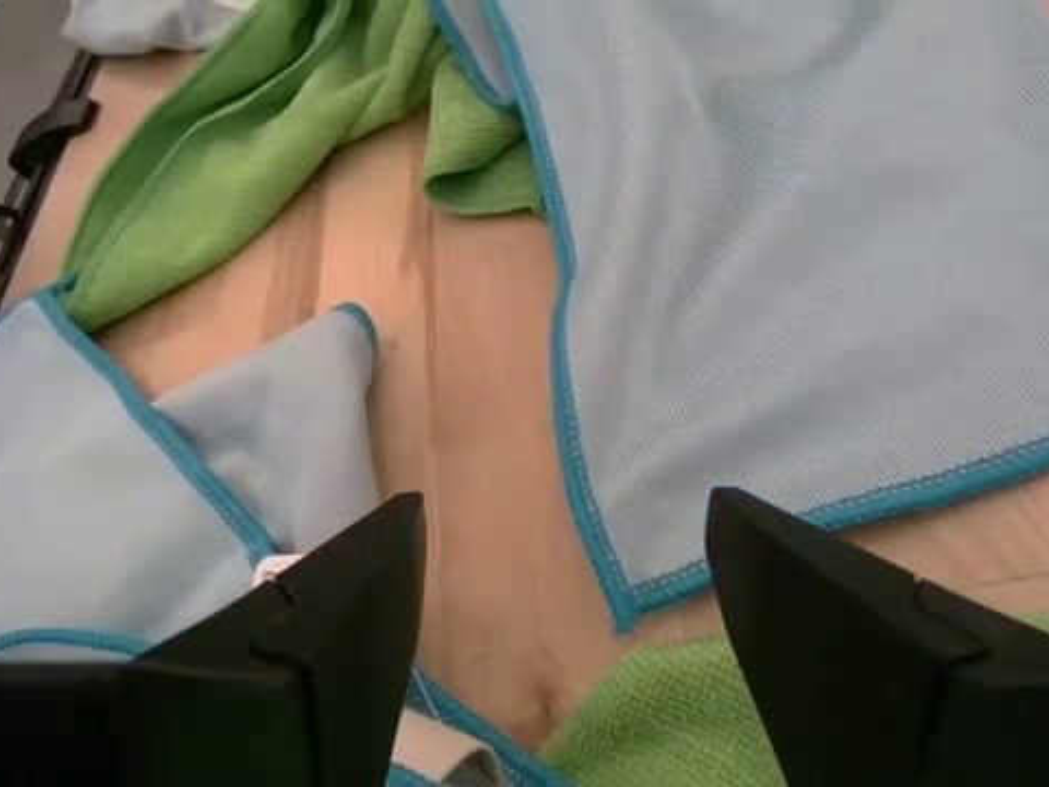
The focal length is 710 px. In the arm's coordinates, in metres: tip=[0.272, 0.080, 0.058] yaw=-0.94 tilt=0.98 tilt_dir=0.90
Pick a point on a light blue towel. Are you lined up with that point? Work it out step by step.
Light blue towel: pixel (870, 189)
Spot straight below the gripper: (653, 628)
Error right in the picture ~ 0.077 m
Error up in the picture ~ 0.117 m
Picture right, in the arm's axes = (cos(yaw), sin(yaw)) = (cos(-0.94), sin(-0.94)) = (0.590, -0.808)
Picture up, in the arm's axes = (-sin(yaw), cos(yaw)) = (0.808, 0.590)
Move = error right * picture right + error up * picture up = 0.077 * (0.590, -0.808) + 0.117 * (0.808, 0.590) = (0.140, 0.007) m
New position = tip + move = (0.272, 0.080) + (0.140, 0.007) = (0.412, 0.087) m
Length of the move = sqrt(0.140**2 + 0.007**2) = 0.140 m
Lined up (within 0.02 m)? 0.140 >= 0.02, so no
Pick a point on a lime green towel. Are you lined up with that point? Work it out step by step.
Lime green towel: pixel (322, 68)
Spot straight below the gripper: (653, 628)
Error right in the picture ~ -0.108 m
Error up in the picture ~ 0.236 m
Picture right, in the arm's axes = (cos(yaw), sin(yaw)) = (cos(-0.94), sin(-0.94)) = (0.590, -0.808)
Picture up, in the arm's axes = (-sin(yaw), cos(yaw)) = (0.808, 0.590)
Move = error right * picture right + error up * picture up = -0.108 * (0.590, -0.808) + 0.236 * (0.808, 0.590) = (0.127, 0.227) m
New position = tip + move = (0.272, 0.080) + (0.127, 0.227) = (0.399, 0.307) m
Length of the move = sqrt(0.127**2 + 0.227**2) = 0.260 m
Lined up (within 0.02 m)? 0.260 >= 0.02, so no
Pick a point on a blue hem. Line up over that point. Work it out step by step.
Blue hem: pixel (156, 425)
Spot straight below the gripper: (653, 628)
Error right in the picture ~ -0.159 m
Error up in the picture ~ 0.079 m
Picture right, in the arm's axes = (cos(yaw), sin(yaw)) = (cos(-0.94), sin(-0.94)) = (0.590, -0.808)
Picture up, in the arm's axes = (-sin(yaw), cos(yaw)) = (0.808, 0.590)
Move = error right * picture right + error up * picture up = -0.159 * (0.590, -0.808) + 0.079 * (0.808, 0.590) = (-0.030, 0.175) m
New position = tip + move = (0.272, 0.080) + (-0.030, 0.175) = (0.242, 0.255) m
Length of the move = sqrt((-0.030)**2 + 0.175**2) = 0.178 m
Lined up already (within 0.02 m)? 0.178 >= 0.02, so no
